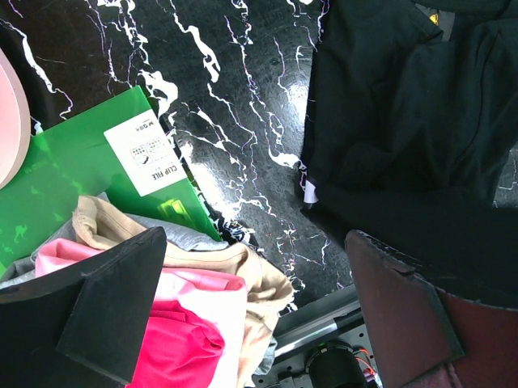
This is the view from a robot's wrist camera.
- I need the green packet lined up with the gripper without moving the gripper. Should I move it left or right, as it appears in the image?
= right
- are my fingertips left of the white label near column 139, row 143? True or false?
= False.
